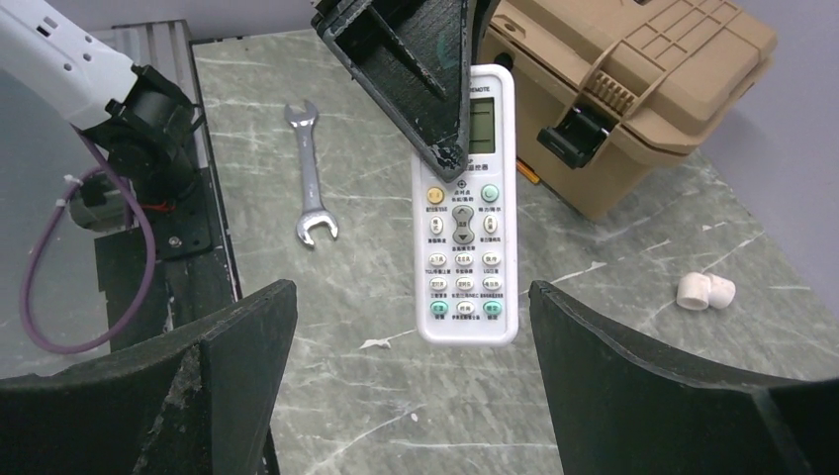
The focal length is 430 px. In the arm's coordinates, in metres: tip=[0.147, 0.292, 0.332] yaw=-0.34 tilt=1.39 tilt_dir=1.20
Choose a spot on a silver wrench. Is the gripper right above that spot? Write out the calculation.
Silver wrench: at (316, 217)
Where the gripper would land: (377, 414)
Error right in the picture ≈ -0.087 m
Error up in the picture ≈ 0.218 m
Picture right, in the arm's axes = (cos(yaw), sin(yaw)) = (cos(-0.34), sin(-0.34)) = (0.943, -0.333)
Picture up, in the arm's axes = (-sin(yaw), cos(yaw)) = (0.333, 0.943)
Move = error right · picture right + error up · picture up = -0.087 · (0.943, -0.333) + 0.218 · (0.333, 0.943) = (-0.009, 0.235) m
New position = tip + move = (0.147, 0.292) + (-0.009, 0.235) = (0.138, 0.527) m
Length of the move = √((-0.009)² + 0.235²) = 0.235 m
Lined up (within 0.02 m)? 0.235 ≥ 0.02, so no
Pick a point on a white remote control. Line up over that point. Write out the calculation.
White remote control: at (464, 210)
Where the gripper would land: (377, 414)
Error right in the picture ≈ 0.027 m
Error up in the picture ≈ 0.051 m
Picture right, in the arm's axes = (cos(yaw), sin(yaw)) = (cos(-0.34), sin(-0.34)) = (0.943, -0.333)
Picture up, in the arm's axes = (-sin(yaw), cos(yaw)) = (0.333, 0.943)
Move = error right · picture right + error up · picture up = 0.027 · (0.943, -0.333) + 0.051 · (0.333, 0.943) = (0.042, 0.039) m
New position = tip + move = (0.147, 0.292) + (0.042, 0.039) = (0.189, 0.331) m
Length of the move = √(0.042² + 0.039²) = 0.057 m
Lined up before moving (within 0.02 m)? 0.057 ≥ 0.02, so no
